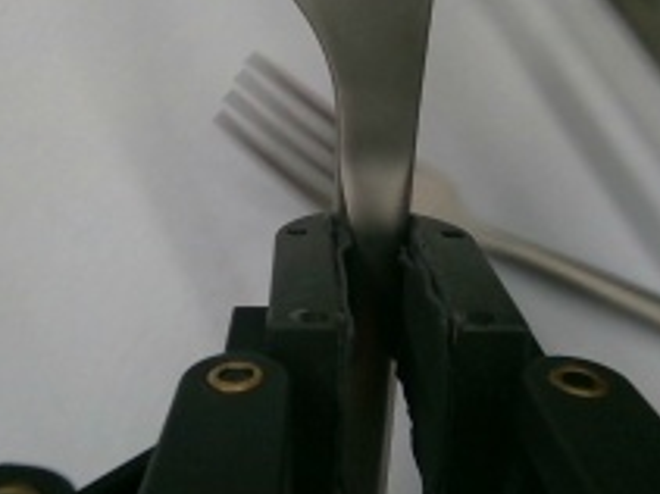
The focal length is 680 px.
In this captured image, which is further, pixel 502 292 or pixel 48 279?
pixel 48 279

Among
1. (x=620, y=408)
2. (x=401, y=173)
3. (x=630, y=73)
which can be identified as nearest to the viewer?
(x=620, y=408)

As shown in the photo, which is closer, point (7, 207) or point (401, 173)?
point (401, 173)

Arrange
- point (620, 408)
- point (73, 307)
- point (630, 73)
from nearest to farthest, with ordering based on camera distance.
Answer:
1. point (620, 408)
2. point (73, 307)
3. point (630, 73)

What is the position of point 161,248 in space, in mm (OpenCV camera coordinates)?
(-41, 0, 162)

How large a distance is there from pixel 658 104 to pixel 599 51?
21mm

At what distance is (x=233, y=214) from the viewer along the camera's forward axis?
16.5 cm

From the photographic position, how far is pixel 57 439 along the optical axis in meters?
0.151

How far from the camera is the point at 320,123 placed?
17.1 cm

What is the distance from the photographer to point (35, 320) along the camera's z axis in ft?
0.512

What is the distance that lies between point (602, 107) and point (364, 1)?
0.111 meters

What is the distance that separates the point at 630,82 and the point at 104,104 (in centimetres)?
13.6

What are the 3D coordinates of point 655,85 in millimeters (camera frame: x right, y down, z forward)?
(85, -42, 180)

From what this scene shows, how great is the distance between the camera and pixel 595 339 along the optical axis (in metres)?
0.163

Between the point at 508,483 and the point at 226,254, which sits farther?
the point at 226,254

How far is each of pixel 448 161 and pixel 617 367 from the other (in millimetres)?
63

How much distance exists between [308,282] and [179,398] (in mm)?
24

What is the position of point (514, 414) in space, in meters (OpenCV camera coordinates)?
(0.020, 0.018, 0.074)

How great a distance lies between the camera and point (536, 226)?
0.169 meters

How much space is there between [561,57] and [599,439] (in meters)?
0.139

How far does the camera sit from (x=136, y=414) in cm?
15.3

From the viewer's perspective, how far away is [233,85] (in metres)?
0.172

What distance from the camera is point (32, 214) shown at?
161 mm
